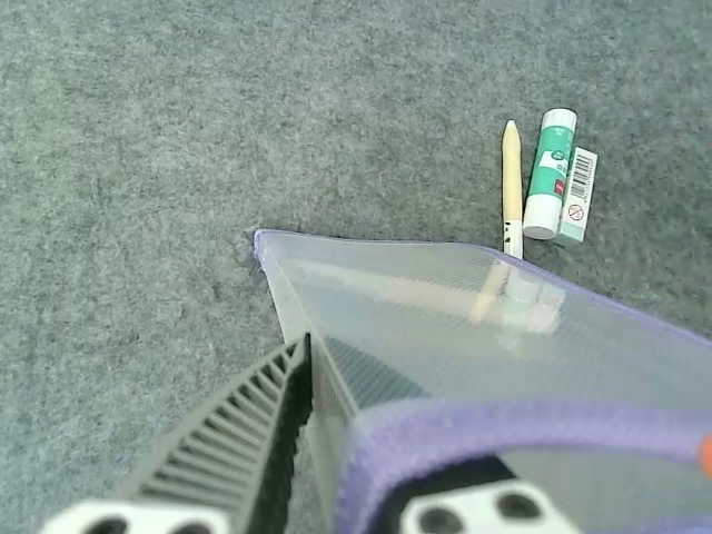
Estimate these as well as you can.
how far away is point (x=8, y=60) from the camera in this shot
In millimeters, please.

266 millimeters

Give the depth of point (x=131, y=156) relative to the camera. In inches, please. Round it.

11 inches

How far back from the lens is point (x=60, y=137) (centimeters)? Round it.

26 centimeters

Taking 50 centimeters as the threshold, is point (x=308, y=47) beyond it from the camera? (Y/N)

N

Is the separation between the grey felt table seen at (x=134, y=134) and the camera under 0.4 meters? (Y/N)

Y

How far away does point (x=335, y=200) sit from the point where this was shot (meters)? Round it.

0.29 meters

